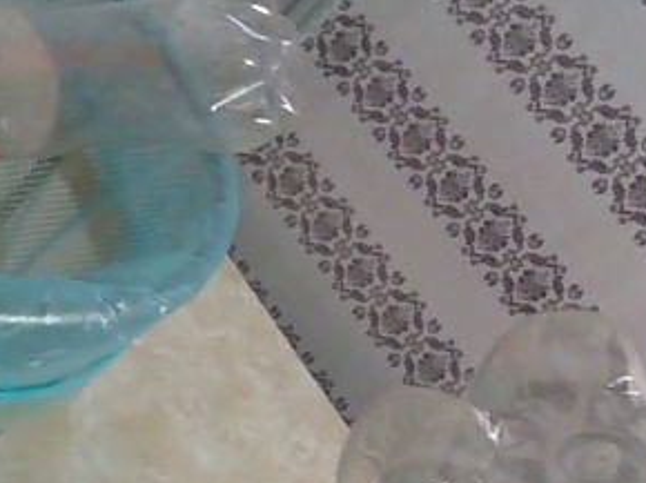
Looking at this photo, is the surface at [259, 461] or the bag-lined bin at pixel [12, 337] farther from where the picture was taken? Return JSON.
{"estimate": "surface at [259, 461]"}
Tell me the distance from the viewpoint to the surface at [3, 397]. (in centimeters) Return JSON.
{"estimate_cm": 25.9}
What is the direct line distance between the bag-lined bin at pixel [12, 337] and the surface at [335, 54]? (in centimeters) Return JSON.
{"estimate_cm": 67.9}
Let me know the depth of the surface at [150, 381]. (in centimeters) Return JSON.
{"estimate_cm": 68.0}
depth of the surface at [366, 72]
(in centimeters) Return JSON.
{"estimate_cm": 86.3}
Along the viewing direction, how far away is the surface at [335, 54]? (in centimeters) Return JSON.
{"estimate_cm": 87.9}
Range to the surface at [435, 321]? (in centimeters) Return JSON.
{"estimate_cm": 84.3}
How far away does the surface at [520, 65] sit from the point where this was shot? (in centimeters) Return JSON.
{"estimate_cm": 78.5}
